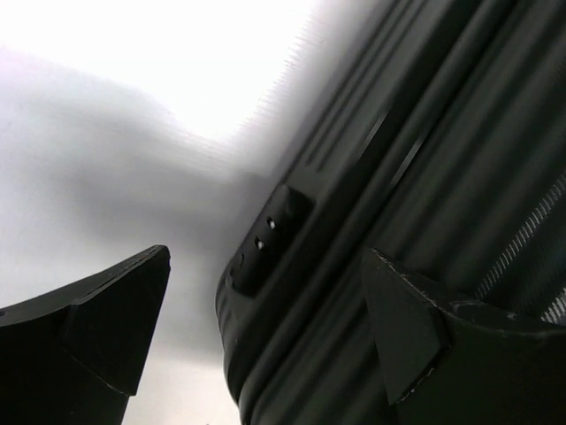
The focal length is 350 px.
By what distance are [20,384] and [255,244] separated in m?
0.17

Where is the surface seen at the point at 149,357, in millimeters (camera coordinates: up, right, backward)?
(-134, -121, -328)

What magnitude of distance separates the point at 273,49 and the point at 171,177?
123 millimetres

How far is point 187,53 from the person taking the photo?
237 millimetres

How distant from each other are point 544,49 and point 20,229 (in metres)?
0.32

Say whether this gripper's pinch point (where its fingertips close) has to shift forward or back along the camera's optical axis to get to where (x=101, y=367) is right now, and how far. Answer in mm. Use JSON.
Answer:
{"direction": "back", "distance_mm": 55}

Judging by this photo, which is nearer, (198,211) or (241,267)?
(241,267)

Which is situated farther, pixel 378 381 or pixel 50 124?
pixel 50 124

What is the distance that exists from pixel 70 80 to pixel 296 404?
23.7cm

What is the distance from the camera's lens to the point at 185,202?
279 mm

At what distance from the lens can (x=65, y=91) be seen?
22.5 cm

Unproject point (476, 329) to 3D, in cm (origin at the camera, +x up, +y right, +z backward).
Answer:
(-2.1, 3.7, -6.4)

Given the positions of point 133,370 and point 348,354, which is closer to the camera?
point 133,370

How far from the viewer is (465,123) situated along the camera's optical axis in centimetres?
14.4

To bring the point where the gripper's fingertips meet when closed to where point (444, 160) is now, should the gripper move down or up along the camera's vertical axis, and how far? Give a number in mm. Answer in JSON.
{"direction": "up", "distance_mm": 40}

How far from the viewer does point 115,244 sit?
27.5cm

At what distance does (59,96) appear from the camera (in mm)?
225

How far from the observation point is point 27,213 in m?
0.25

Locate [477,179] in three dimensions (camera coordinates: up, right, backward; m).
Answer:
(0.014, 0.076, -0.130)

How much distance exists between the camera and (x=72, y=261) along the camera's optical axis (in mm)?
270

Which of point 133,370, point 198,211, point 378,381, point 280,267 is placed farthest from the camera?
point 198,211

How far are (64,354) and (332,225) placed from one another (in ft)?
0.46

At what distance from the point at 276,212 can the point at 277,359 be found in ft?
0.29

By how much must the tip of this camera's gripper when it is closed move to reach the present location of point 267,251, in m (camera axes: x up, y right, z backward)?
(-0.006, 0.000, -0.074)

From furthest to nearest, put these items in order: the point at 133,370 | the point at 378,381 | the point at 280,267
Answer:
the point at 280,267 > the point at 378,381 > the point at 133,370

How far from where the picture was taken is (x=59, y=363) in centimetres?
7.7

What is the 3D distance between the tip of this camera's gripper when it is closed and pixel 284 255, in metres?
0.07
